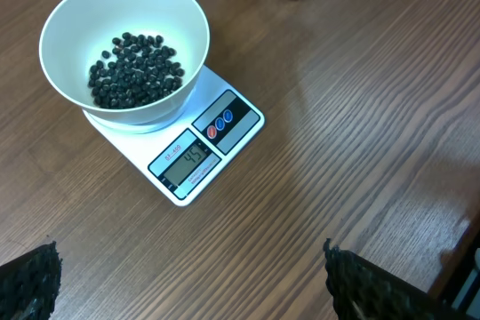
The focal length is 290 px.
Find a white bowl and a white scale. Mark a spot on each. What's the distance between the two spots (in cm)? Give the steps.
White bowl: at (85, 22), depth ≈ 32.4 cm
White scale: at (180, 148), depth ≈ 33.3 cm
Difference across the image ≈ 17.7 cm
Depth difference = 33.3 - 32.4 = 0.9 cm
Distance = √(difference across the image² + depth difference²) = √(17.7² + 0.9²) = 17.7 cm
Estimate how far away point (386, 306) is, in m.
0.070
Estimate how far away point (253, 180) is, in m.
0.344
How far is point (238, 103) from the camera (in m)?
0.352
